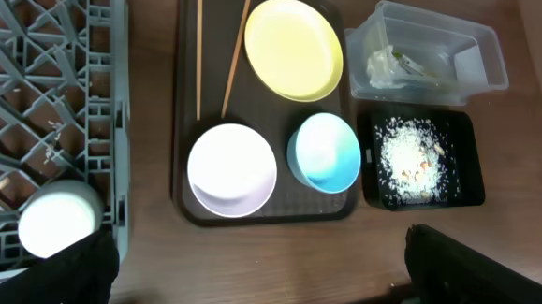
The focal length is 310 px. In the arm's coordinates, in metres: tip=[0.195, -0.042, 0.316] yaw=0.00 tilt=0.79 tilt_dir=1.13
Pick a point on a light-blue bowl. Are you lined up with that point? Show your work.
Light-blue bowl: pixel (324, 150)
Where the gripper would land if lowered vertically: (153, 217)
Error right in the picture ≈ 0.254 m
Error up in the picture ≈ 0.107 m
Picture right, in the arm's axes = (cos(yaw), sin(yaw)) = (cos(0.00), sin(0.00)) = (1.000, 0.000)
Picture up, in the arm's axes = (-sin(yaw), cos(yaw)) = (0.000, 1.000)
Move = error right × picture right + error up × picture up = 0.254 × (1.000, 0.000) + 0.107 × (0.000, 1.000) = (0.254, 0.107) m
Target = tip + move = (0.195, -0.042) + (0.254, 0.107) = (0.449, 0.065) m
Distance to move = √(0.254² + 0.107²) = 0.276 m
Lined up (within 0.02 m)? 0.276 ≥ 0.02, so no
